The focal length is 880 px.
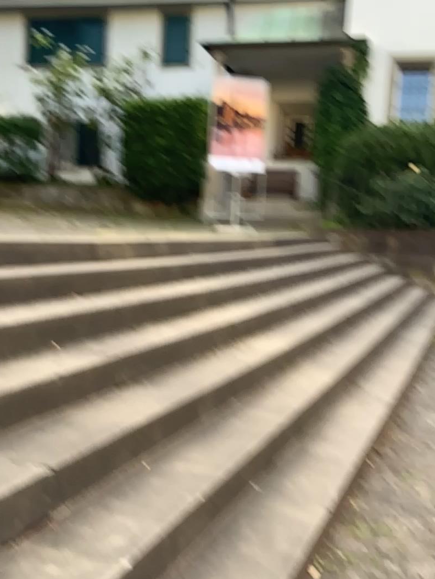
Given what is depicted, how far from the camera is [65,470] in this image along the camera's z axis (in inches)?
111

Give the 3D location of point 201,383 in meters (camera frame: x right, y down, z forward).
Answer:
(-0.08, 0.47, 4.39)

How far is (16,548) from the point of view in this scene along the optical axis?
7.44 ft

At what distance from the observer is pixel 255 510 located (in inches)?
125

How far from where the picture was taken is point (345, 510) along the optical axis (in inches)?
151

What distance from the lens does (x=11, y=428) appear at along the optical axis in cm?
288

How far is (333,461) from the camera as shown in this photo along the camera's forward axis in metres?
4.19

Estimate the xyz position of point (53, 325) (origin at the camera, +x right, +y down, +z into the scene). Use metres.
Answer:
(-0.76, 0.17, 4.04)

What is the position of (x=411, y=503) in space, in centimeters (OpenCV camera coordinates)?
(94, 103, 428)

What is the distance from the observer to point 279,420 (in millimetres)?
4373

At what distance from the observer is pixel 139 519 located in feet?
9.22

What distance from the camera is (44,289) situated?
4.57 metres
